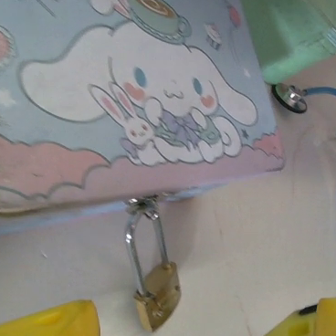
Would lining up on the cartoon tin located at (90,84) mean heading right? Nope
How far does the arm still need to advance before the fingertips are even with the cartoon tin located at (90,84)? 0.055 m or so.
